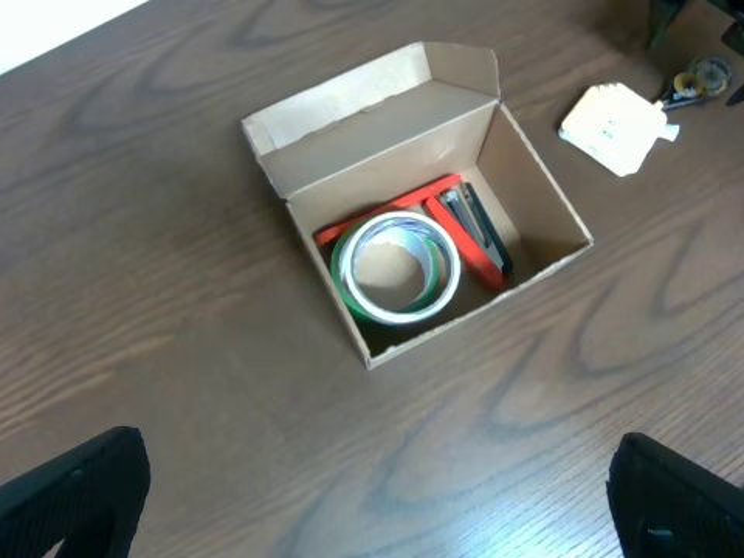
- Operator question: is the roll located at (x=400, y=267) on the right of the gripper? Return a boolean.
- True
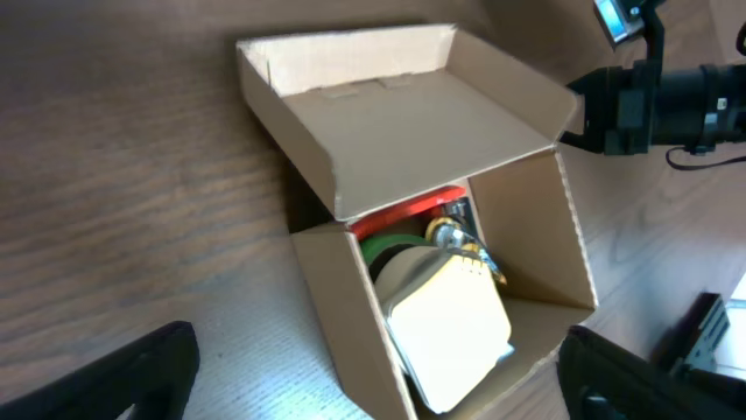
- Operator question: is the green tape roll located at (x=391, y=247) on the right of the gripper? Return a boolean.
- True
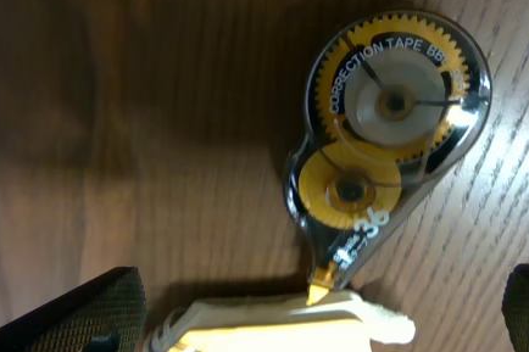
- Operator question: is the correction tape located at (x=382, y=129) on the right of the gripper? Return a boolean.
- True
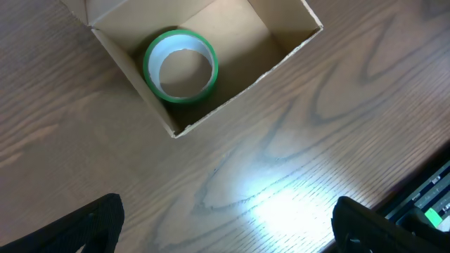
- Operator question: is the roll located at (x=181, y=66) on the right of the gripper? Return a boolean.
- False
